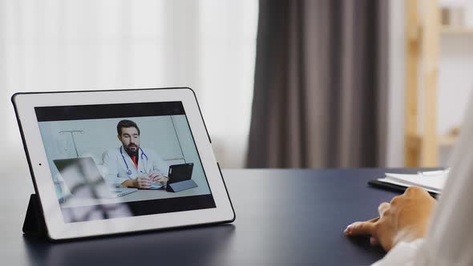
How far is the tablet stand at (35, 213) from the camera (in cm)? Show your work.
Edges: (34, 193), (34, 237)
True span parallel to the image plane ≈ 5.3 cm
Span in the image = 237 - 193 = 44 px
Focal length ≈ 700 px
Distance from the camera = focal length · true span / span in the image = 700 · 5.3 / 44 = 84.3 cm
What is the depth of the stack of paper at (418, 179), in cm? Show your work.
Edges: (377, 180), (447, 175)
True span parallel to the image plane ≈ 12.3 cm
Span in the image = √((447 - 377)² + (180 - 175)²) = 70 px
Distance from the camera = focal length · true span / span in the image = 700 · 12.3 / 70 = 123.0 cm
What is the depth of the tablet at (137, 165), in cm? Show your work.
Edges: (26, 212), (235, 212)
True span parallel to the image plane ≈ 26.5 cm
Span in the image = 235 - 26 = 209 px
Distance from the camera = focal length · true span / span in the image = 700 · 26.5 / 209 = 88.8 cm
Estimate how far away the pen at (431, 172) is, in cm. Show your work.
Edges: (418, 174), (449, 170)
True span parallel to the image plane ≈ 5.9 cm
Span in the image = √((449 - 418)² + (174 - 170)²) = 31 px
Distance from the camera = focal length · true span / span in the image = 700 · 5.9 / 31 = 133.2 cm
